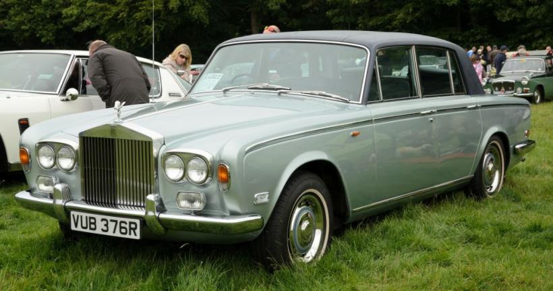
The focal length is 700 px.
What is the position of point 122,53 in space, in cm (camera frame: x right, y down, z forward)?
(-165, -98, 747)

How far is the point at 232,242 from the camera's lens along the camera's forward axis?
12.8 feet

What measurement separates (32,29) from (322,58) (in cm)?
3890

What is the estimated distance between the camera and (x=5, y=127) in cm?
664

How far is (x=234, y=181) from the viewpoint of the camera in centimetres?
368

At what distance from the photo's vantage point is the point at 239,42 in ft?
18.6

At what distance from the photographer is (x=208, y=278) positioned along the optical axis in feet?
12.6

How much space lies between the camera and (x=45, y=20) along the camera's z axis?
40938mm

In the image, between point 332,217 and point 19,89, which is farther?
point 19,89

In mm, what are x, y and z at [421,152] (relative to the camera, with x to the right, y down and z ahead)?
(1092, 51, 5242)

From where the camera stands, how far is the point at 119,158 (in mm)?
4000

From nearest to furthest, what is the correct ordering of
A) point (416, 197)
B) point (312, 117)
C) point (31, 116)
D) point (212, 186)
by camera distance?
1. point (212, 186)
2. point (312, 117)
3. point (416, 197)
4. point (31, 116)

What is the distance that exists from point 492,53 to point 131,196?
70.7ft

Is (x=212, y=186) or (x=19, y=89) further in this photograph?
(x=19, y=89)

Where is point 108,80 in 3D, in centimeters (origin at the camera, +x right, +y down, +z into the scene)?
(-175, -68, 730)

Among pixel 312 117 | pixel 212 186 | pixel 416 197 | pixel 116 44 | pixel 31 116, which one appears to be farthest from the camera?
pixel 116 44

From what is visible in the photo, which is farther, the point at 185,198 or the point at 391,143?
the point at 391,143

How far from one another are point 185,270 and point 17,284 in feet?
3.05

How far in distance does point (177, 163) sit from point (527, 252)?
7.78 ft

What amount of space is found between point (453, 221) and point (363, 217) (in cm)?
84

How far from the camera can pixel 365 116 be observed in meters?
4.72

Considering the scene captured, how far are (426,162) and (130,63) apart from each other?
357cm

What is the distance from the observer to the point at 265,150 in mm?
3855
